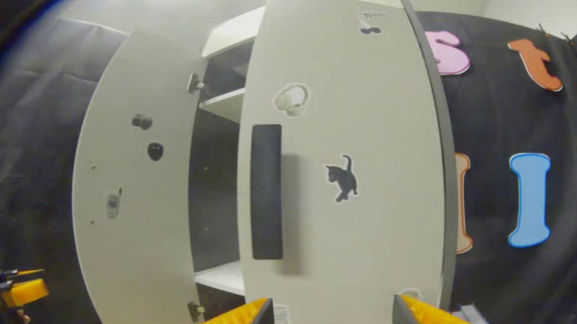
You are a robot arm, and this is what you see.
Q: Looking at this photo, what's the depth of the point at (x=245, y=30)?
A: The distance between the lens and the point at (x=245, y=30) is 54 centimeters.
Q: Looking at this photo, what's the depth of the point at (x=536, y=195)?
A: The distance between the lens and the point at (x=536, y=195) is 39 centimeters.
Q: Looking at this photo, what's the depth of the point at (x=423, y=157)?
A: The distance between the lens and the point at (x=423, y=157) is 26 centimeters.
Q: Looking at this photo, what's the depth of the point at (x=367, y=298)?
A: The distance between the lens and the point at (x=367, y=298) is 24 centimeters.
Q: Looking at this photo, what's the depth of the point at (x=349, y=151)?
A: The distance between the lens and the point at (x=349, y=151) is 28 centimeters.
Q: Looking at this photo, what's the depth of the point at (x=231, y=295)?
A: The distance between the lens and the point at (x=231, y=295) is 54 centimeters.
